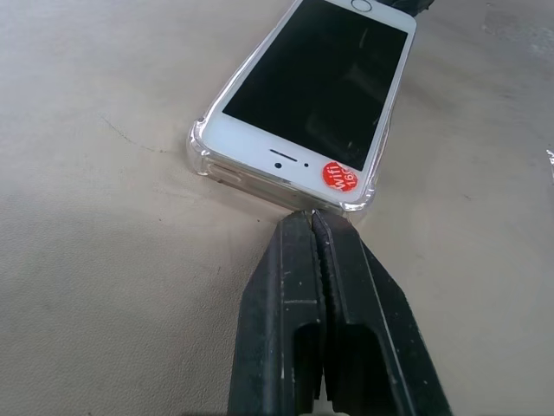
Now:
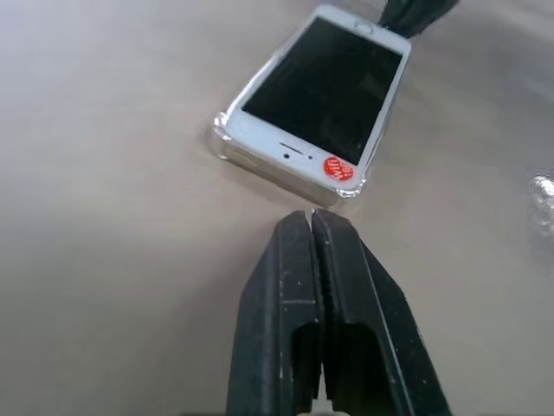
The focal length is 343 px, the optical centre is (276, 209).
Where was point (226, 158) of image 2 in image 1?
[206, 174]
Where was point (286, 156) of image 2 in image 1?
[278, 165]
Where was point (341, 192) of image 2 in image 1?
[345, 206]
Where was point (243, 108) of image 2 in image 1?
[225, 111]
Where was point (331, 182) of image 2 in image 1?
[332, 194]
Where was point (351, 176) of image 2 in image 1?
[354, 185]
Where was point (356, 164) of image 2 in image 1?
[360, 169]
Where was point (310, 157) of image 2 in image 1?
[306, 164]
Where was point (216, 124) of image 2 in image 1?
[193, 135]
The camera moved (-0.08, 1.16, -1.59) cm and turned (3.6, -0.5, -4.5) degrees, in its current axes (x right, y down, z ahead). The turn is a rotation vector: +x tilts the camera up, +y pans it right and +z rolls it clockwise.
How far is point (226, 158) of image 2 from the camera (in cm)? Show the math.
In image 1: (206, 174)
Lens distortion: small
Corrected for the turn = (206, 174) rotated by (-3.6, 0.5, 4.5) degrees = (212, 190)
Shift in y = 190 - 158 = 32 px
Pixels from centre = 190 - 209 = -19 px
Depth = (focal length * move down - pixels from centre * move ahead) / shift = (343 * 1.16 - (-19) * (-1.59)) / 32 = (397.88 - 30.21) / 32 = 367.67 / 32 = 11.5 cm
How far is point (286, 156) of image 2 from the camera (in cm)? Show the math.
In image 1: (278, 165)
Lens distortion: small
Corrected for the turn = (278, 165) rotated by (-3.6, 0.5, 4.5) degrees = (284, 187)
Shift in y = 187 - 156 = 31 px
Pixels from centre = 187 - 209 = -22 px
Depth = (focal length * move down - pixels from centre * move ahead) / shift = (343 * 1.16 - (-22) * (-1.59)) / 31 = (397.88 - 34.98) / 31 = 362.9 / 31 = 11.7 cm
